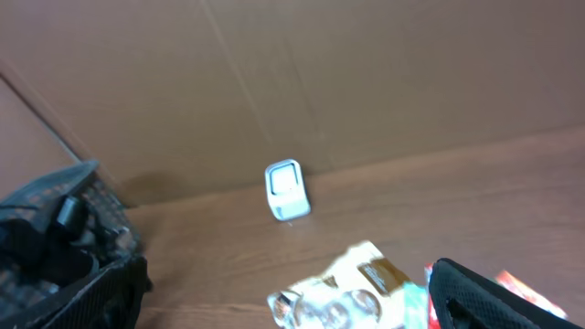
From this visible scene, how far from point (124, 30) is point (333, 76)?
1.640 ft

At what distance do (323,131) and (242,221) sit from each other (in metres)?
0.32

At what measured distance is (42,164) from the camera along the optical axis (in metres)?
1.00

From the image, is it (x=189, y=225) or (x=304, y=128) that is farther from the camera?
(x=189, y=225)

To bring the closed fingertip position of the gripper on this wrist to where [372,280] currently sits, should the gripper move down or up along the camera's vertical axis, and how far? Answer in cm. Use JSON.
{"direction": "down", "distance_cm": 16.1}

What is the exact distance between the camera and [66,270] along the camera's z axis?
452 millimetres

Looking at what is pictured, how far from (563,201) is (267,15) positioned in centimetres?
64.1

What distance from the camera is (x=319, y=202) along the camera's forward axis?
28.86 inches

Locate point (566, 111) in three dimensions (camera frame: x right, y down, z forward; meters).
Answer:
(0.572, -0.106, 0.608)

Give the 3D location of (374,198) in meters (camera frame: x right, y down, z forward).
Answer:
(0.192, 0.081, 0.674)

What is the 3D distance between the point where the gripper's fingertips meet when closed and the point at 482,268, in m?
0.50

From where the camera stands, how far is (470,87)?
2.019ft

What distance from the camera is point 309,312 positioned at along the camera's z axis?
1.587 feet

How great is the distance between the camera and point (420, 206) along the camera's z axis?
606mm

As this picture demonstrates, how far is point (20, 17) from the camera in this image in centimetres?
72.9

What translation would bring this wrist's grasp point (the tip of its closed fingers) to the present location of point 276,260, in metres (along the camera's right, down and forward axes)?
(-0.029, 0.174, 0.543)

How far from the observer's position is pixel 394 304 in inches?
17.97

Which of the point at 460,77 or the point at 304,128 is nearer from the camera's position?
the point at 460,77

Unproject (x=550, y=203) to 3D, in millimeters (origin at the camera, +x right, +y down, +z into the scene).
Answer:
(450, 70, 506)

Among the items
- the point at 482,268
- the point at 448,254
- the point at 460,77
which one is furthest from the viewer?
the point at 460,77

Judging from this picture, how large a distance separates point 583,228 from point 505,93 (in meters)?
0.29

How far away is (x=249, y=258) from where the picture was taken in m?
0.67

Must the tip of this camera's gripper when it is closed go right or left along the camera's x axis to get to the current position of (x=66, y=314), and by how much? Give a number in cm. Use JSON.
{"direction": "left", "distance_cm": 4.8}

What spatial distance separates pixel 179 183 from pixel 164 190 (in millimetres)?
82

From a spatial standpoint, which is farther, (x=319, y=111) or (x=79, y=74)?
(x=79, y=74)

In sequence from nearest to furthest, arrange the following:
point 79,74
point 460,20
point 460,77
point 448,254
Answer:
point 448,254 < point 460,20 < point 460,77 < point 79,74

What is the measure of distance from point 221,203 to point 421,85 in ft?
2.06
